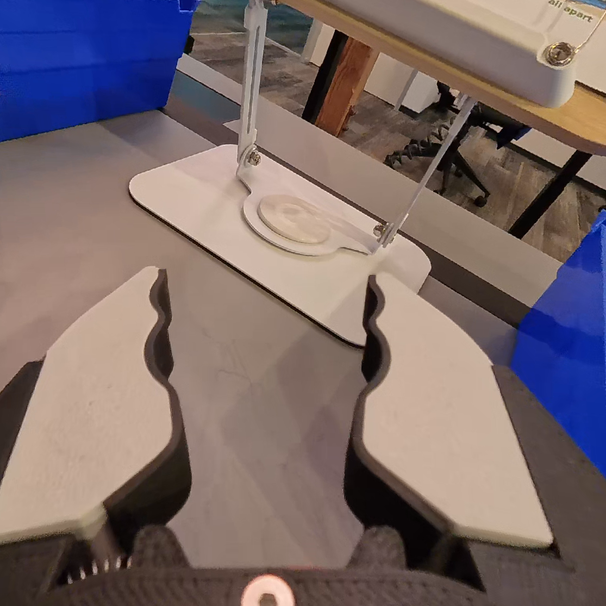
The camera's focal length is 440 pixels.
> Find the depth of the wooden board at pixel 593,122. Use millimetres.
Roughly 214 mm
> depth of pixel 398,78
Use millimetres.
Roughly 3731 mm
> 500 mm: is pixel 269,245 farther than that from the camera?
No
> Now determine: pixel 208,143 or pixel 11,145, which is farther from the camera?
Pixel 208,143
